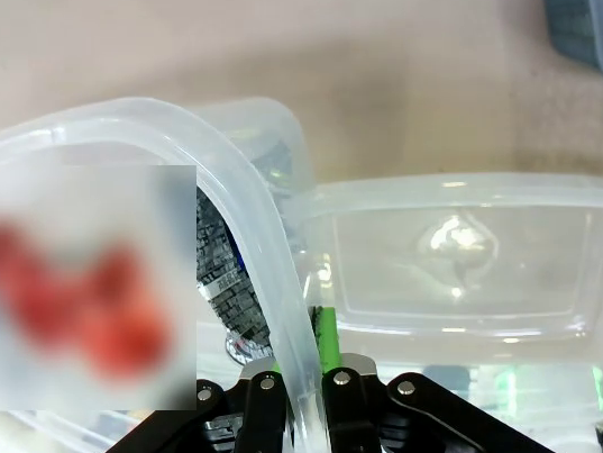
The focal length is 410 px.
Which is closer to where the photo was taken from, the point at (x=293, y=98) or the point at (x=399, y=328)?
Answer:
point at (x=293, y=98)
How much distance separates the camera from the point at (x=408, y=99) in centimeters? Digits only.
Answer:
30
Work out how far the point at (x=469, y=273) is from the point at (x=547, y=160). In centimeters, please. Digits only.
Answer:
12
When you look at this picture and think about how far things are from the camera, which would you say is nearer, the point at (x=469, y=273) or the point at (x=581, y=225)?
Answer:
point at (x=581, y=225)
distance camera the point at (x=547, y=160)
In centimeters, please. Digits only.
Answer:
28
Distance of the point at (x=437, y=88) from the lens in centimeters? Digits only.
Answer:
29
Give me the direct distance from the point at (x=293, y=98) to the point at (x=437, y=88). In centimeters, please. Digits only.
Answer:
12
